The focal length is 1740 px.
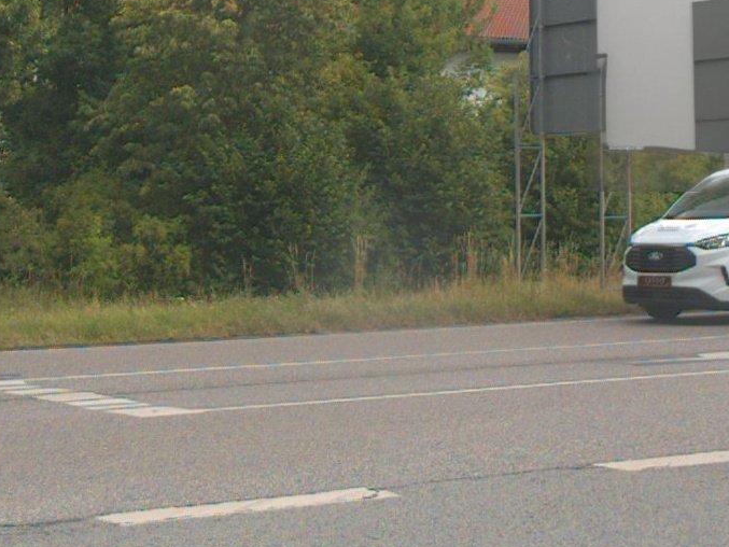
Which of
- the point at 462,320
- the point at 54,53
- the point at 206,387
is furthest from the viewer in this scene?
the point at 54,53

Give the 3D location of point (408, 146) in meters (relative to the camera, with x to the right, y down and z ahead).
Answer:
(0.79, -2.17, 31.50)

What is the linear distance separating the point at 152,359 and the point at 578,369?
4426 mm

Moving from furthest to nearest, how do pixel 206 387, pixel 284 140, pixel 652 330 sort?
pixel 284 140 > pixel 652 330 > pixel 206 387

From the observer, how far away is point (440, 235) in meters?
31.7

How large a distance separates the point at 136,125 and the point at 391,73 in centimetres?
498

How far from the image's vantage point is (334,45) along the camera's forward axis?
35.6 m

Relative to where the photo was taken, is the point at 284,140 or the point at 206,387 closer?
the point at 206,387

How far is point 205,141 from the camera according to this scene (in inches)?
1188

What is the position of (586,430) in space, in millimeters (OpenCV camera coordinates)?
(1361, 920, 11021)

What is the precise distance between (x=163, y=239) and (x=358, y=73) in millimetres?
6183

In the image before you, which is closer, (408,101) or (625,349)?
(625,349)

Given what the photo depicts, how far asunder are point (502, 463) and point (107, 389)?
538 cm

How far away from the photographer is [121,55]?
3670cm

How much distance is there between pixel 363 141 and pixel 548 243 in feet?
14.1

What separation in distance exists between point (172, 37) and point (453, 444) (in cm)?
2084

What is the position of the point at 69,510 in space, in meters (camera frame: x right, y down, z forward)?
(-1.35, 1.04, 7.94)

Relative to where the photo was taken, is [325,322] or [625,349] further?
[325,322]

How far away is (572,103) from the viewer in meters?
27.0

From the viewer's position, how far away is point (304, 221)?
29.8 meters

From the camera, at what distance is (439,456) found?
986 cm

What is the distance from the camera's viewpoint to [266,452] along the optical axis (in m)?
10.0

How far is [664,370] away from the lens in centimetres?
1492
